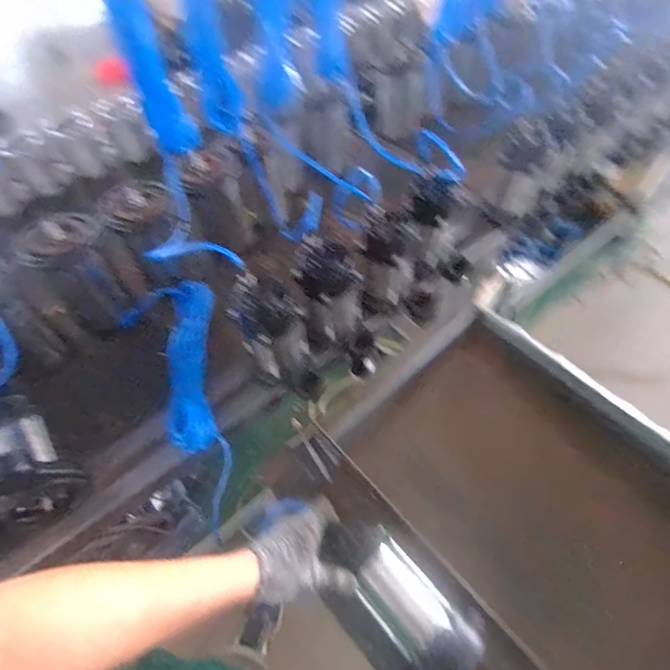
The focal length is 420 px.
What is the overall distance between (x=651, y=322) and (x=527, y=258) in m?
0.58

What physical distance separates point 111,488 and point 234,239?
558 millimetres

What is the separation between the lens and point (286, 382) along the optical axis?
0.74 metres

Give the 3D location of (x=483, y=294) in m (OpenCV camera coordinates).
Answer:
(0.387, -0.107, 1.091)

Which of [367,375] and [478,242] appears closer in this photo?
[367,375]

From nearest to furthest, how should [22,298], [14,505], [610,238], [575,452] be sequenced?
[14,505]
[22,298]
[575,452]
[610,238]

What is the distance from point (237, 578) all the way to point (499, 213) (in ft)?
2.94

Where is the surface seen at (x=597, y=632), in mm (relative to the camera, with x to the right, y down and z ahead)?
(454, 516, 723)

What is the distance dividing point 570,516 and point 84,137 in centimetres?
145.8

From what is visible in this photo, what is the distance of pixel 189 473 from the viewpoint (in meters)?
1.35

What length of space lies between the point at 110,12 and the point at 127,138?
26.16 inches

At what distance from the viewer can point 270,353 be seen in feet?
2.42

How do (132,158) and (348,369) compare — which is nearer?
(348,369)

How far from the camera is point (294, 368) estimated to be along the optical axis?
73.9 centimetres

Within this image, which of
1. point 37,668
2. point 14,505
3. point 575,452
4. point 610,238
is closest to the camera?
point 37,668

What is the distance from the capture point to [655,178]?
1783 mm

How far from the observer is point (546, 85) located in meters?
0.90

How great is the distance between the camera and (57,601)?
34.9 centimetres

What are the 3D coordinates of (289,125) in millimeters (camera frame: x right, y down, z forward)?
(-110, -505, 1006)

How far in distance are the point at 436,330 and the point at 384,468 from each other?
1.213 ft

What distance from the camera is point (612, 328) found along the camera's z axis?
69.10 inches

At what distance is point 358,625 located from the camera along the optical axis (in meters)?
0.54
